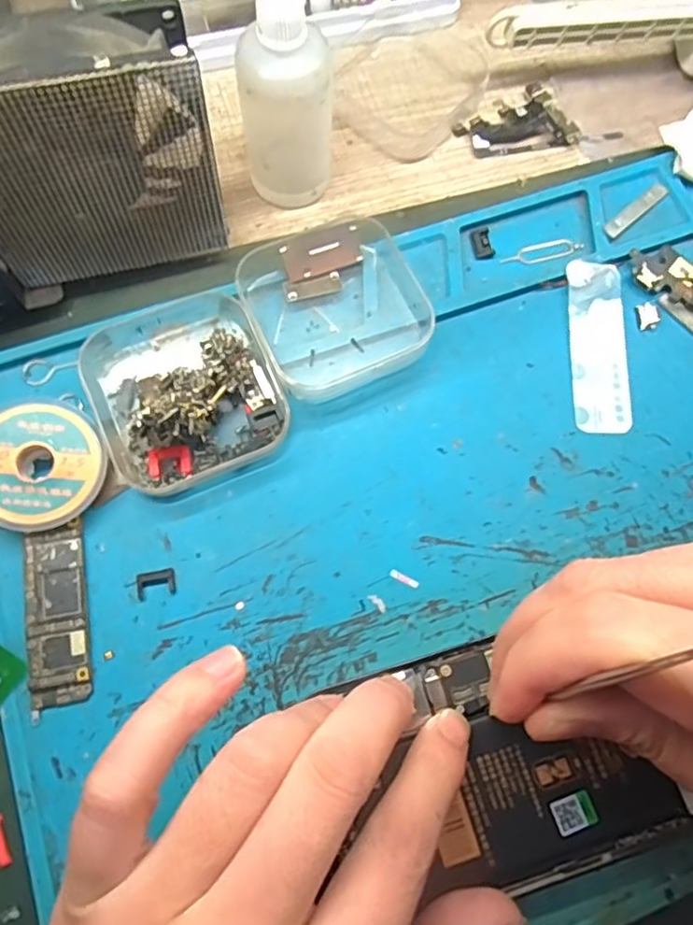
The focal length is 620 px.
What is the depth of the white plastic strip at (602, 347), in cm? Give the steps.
Opposite edges: (590, 261), (605, 435)
Actual size: about 6.8 cm
Size in the image = sqrt((605 - 590)^2 + (435 - 261)^2) = 175 px
Depth = focal length * actual size / size in the image = 620 * 6.8 / 175 = 24.1 cm
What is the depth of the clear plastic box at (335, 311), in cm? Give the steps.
Opposite edges: (298, 234), (372, 383)
Actual size: about 6.4 cm
Size in the image = sqrt((372 - 298)^2 + (383 - 234)^2) = 166 px
Depth = focal length * actual size / size in the image = 620 * 6.4 / 166 = 23.9 cm
